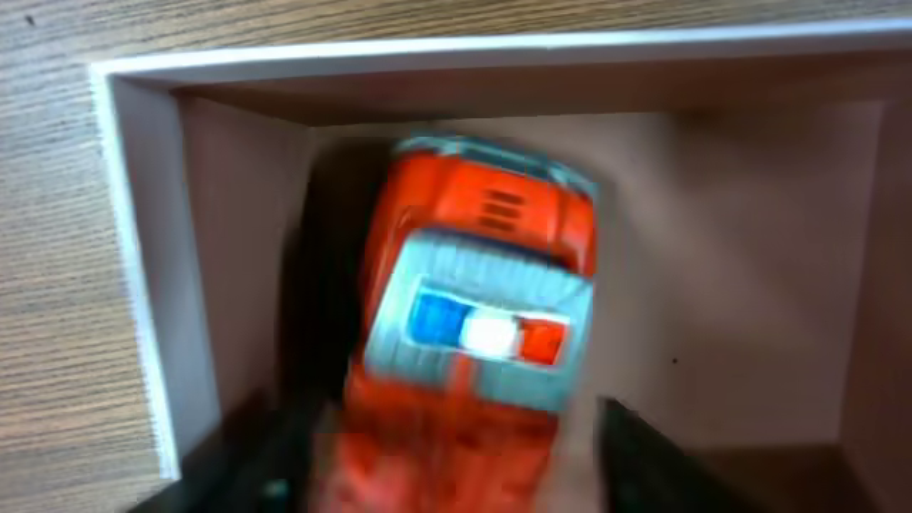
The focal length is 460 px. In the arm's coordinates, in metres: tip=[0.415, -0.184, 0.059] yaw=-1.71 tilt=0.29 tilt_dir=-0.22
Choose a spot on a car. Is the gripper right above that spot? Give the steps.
Car: pixel (478, 285)
Going straight down, the gripper lands at: (452, 421)
Gap right in the image ≈ 0.004 m
Gap up in the image ≈ 0.029 m
Image right, in the arm's axes = (cos(yaw), sin(yaw)) = (cos(-1.71), sin(-1.71)) = (-0.139, -0.990)
Image up, in the arm's axes = (-sin(yaw), cos(yaw)) = (0.990, -0.139)
Move = gap right × image right + gap up × image up = 0.004 × (-0.139, -0.990) + 0.029 × (0.990, -0.139) = (0.028, -0.008) m
Target = tip + move = (0.415, -0.184) + (0.028, -0.008) = (0.443, -0.192) m
Distance to move = √(0.028² + (-0.008)²) = 0.029 m
Lined up (within 0.02 m)? 0.029 ≥ 0.02, so no
